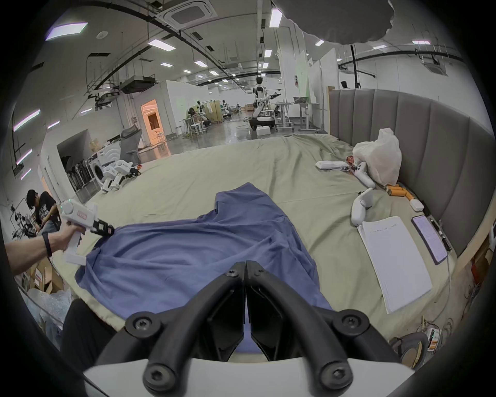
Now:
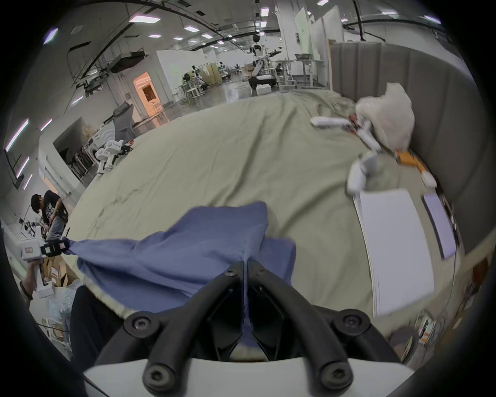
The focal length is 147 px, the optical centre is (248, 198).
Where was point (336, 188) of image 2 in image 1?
[343, 220]
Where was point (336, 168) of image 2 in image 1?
[341, 204]
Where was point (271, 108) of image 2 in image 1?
[279, 151]
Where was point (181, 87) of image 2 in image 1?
[185, 121]
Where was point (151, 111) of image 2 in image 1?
[154, 139]
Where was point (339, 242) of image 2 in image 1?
[351, 260]
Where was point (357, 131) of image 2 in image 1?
[354, 171]
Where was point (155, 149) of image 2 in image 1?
[167, 178]
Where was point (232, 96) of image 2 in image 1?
[231, 135]
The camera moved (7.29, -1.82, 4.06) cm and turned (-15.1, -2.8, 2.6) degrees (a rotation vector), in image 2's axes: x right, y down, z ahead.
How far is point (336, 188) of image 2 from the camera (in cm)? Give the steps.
Same point in image 1: (343, 220)
Lens distortion: too large to triangulate
Estimated depth ≈ 25.6 cm
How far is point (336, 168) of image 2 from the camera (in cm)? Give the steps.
Same point in image 1: (341, 204)
Lens distortion: too large to triangulate
Estimated depth ≈ 28.7 cm
